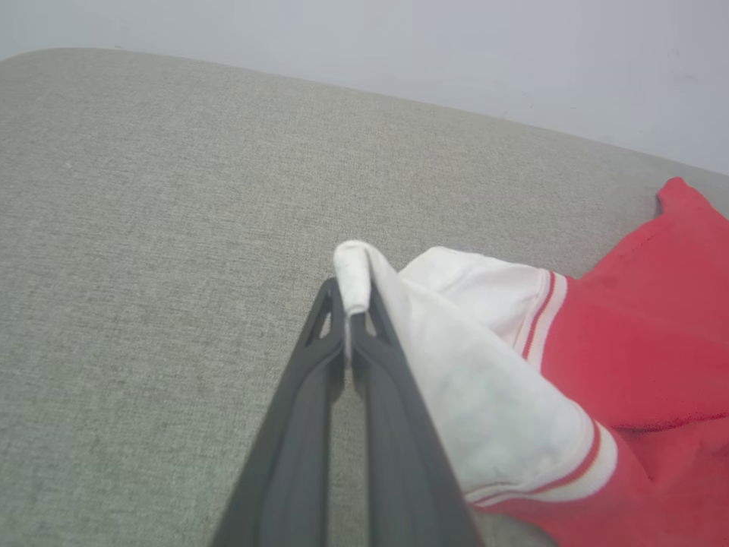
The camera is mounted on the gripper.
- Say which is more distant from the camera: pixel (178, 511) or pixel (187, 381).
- Pixel (187, 381), I'd say.
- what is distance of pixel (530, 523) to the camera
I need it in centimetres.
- It's 14.5 cm away.
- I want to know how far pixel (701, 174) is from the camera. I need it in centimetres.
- I'd say 43.1 cm.
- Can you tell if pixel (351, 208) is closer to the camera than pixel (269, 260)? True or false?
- false
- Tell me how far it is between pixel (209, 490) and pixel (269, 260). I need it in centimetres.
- Roughly 10.8 cm in a straight line.
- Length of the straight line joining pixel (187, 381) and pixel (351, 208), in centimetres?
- It comes to 14.0 cm.
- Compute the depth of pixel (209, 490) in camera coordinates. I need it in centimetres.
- Depth: 13.7 cm.
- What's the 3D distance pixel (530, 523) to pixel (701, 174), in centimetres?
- 49.6 cm or so.
